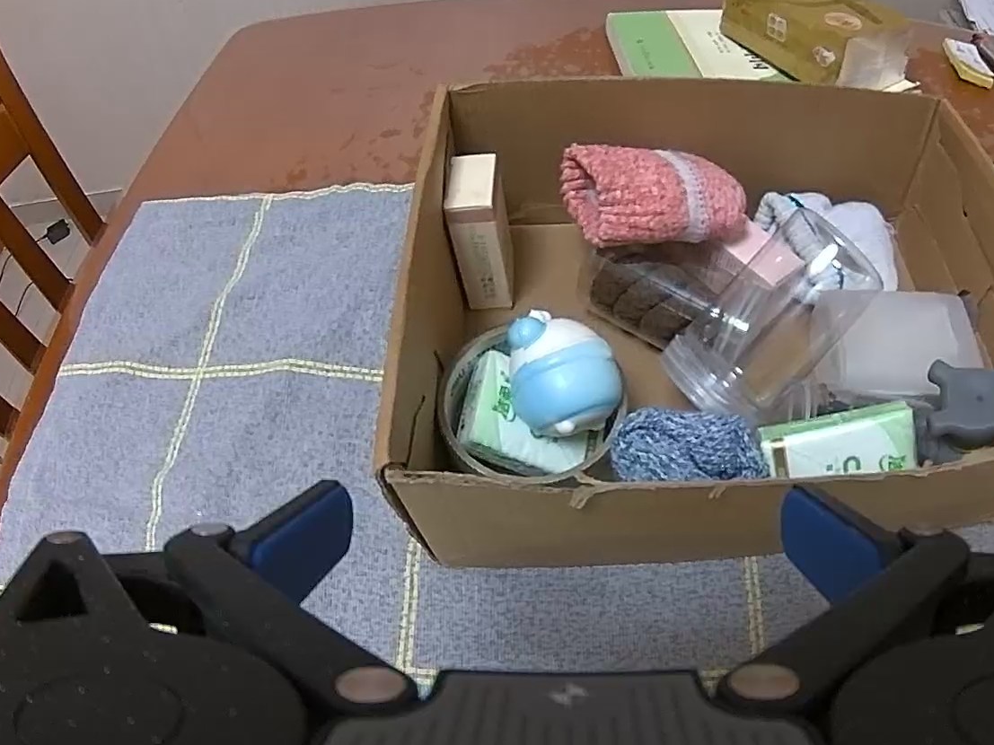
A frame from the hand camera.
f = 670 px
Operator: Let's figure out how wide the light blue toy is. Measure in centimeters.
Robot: 4 centimeters wide.
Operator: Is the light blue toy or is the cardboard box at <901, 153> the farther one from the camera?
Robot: The cardboard box is further.
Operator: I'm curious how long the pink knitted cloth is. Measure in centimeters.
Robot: Around 9 centimeters long.
